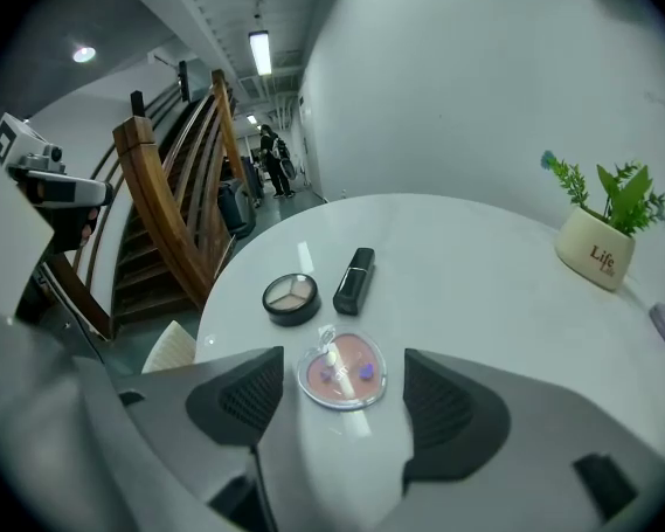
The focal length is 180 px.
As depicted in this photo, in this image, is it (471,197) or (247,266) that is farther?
(471,197)

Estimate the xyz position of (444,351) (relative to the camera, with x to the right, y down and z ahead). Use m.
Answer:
(0.078, 0.061, 0.104)

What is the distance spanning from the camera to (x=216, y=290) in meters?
0.190

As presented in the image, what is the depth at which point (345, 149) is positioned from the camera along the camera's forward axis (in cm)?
136.1

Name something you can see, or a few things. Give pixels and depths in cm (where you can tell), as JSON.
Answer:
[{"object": "pink compact", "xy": [341, 371], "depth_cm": 10.7}, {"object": "lipstick", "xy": [355, 278], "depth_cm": 14.8}, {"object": "eyeshadow", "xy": [290, 296], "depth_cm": 14.2}, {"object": "plant", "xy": [604, 228]}]

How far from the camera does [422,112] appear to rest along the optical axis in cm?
48.2

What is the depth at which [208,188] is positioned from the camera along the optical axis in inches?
60.62

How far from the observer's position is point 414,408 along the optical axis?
0.068 meters

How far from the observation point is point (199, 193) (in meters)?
1.257

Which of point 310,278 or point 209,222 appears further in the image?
point 209,222

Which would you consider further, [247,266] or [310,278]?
[247,266]

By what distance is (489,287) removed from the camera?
139mm

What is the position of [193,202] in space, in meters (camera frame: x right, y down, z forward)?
(-1.101, -0.490, 1.159)

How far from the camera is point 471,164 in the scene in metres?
0.385

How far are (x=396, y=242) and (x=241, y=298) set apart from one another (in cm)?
19.9

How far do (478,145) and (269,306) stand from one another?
61.9 centimetres

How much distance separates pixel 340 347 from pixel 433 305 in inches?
3.37

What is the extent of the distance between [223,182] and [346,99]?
1.727 m
